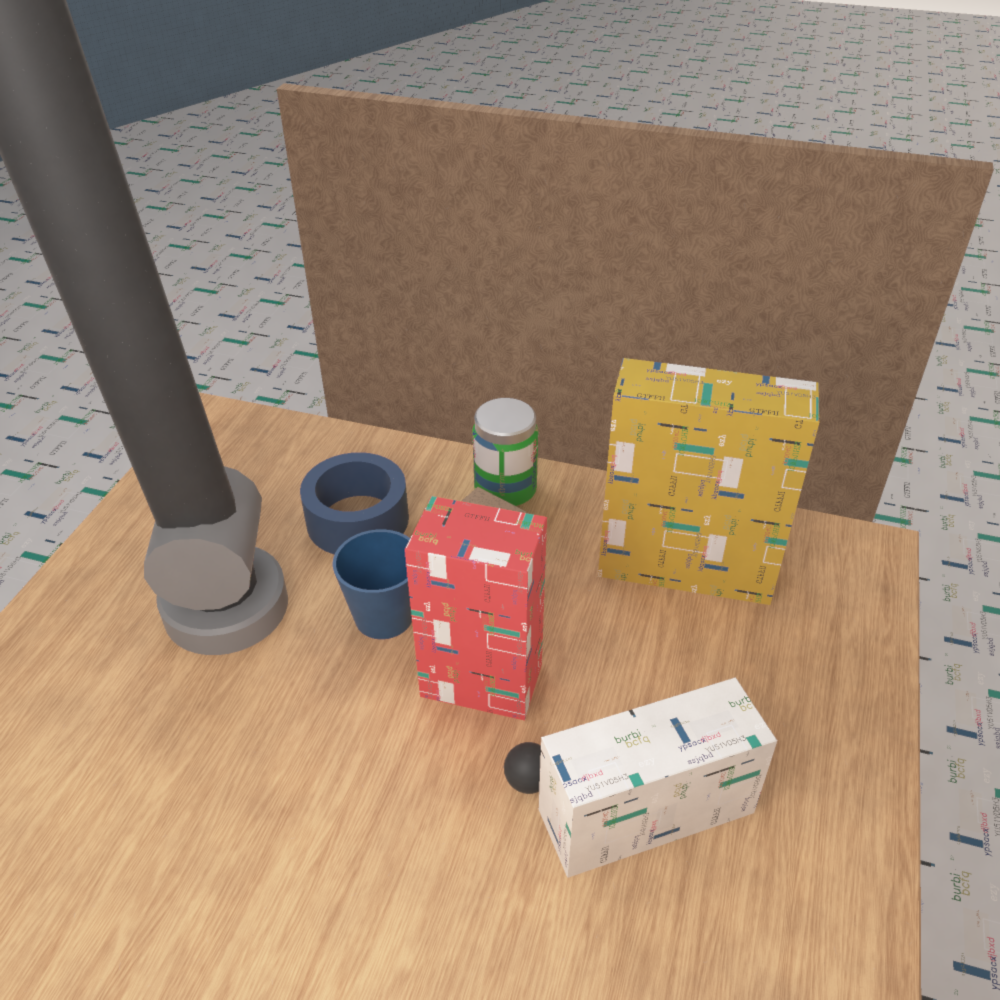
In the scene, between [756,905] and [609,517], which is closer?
[756,905]

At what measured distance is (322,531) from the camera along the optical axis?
3.174 ft

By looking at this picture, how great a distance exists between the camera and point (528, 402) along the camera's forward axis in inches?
57.16

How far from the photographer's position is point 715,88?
3740 millimetres

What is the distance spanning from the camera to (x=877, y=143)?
3.352 meters

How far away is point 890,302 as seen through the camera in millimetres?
1185

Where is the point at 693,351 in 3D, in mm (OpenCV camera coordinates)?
(258, -198, 1311)

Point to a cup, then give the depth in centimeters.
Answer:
[375, 571], 92.1 centimeters

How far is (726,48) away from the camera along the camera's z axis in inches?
160.39

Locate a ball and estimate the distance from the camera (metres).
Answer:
[524,767], 0.760 metres

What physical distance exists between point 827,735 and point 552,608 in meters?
0.266

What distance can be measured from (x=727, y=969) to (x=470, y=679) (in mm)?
287

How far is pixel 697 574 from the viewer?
92.5 cm

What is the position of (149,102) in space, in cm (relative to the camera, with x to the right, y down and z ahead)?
(-126.0, -142.9, 353.3)

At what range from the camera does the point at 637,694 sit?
855mm

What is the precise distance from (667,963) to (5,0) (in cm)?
72.9

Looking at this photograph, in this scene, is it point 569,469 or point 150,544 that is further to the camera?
point 569,469

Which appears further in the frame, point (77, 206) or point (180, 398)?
point (180, 398)

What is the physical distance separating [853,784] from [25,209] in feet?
2.423
